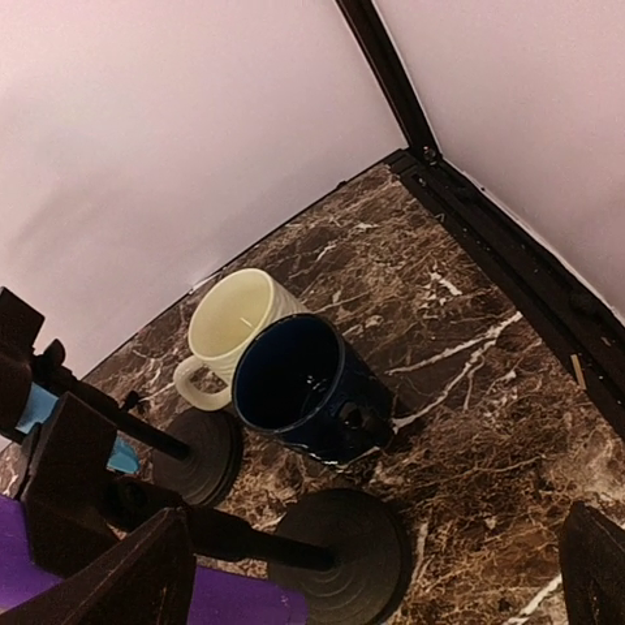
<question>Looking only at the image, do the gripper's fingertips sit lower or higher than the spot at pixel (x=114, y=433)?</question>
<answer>Lower</answer>
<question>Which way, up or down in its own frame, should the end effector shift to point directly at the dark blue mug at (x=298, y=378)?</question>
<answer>Down</answer>
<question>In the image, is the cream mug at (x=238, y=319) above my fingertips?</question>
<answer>Yes</answer>
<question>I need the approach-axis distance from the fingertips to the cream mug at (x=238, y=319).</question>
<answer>287 millimetres</answer>
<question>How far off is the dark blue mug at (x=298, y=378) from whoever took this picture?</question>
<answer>340 millimetres</answer>
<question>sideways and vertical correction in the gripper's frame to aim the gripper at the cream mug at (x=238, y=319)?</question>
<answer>Left 125 millimetres, then down 86 millimetres</answer>
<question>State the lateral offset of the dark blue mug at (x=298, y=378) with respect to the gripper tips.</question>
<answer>Left 61 millimetres</answer>
